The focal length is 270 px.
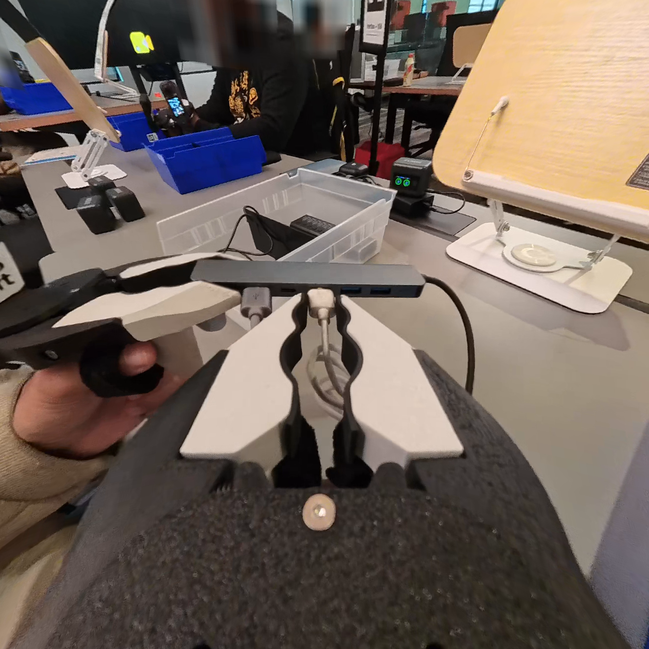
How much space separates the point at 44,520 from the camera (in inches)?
9.48

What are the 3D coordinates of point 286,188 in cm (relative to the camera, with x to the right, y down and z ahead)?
(-7.1, -25.3, 50.6)

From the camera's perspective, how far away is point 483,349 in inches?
12.70

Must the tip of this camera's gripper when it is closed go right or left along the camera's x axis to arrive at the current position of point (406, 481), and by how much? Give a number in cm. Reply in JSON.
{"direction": "right", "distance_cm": 1.9}

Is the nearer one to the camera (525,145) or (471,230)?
(525,145)

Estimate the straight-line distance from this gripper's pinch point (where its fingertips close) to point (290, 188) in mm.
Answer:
436

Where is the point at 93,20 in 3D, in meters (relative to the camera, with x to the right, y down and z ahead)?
(-1.995, -2.624, 2.347)

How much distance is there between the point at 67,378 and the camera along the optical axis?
151 mm

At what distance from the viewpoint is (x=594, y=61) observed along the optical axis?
0.929 feet

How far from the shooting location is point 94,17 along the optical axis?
2.342 m

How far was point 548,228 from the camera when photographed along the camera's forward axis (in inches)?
19.99

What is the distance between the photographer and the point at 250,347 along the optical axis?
9.6 cm

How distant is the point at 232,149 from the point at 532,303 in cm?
83.0

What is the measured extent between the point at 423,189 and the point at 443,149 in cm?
17.5

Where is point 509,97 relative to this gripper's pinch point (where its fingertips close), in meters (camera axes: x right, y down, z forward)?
(0.228, -0.263, 0.181)

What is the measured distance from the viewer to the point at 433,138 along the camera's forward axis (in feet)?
8.803

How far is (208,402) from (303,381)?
0.763ft

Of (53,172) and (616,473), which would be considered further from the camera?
(53,172)

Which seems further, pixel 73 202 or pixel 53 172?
pixel 53 172

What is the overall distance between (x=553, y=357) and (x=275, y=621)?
0.380 meters

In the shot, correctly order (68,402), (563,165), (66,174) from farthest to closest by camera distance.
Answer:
(66,174)
(563,165)
(68,402)

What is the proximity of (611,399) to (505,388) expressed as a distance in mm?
98

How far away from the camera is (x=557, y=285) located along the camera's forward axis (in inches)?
15.31

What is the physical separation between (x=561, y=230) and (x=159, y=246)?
0.775m

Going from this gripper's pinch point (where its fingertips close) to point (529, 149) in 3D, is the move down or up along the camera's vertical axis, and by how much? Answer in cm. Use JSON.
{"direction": "up", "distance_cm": 19.3}

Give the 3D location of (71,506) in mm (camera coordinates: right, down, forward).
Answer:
(-233, 167, 250)

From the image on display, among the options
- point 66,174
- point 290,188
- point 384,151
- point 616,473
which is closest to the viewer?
point 616,473
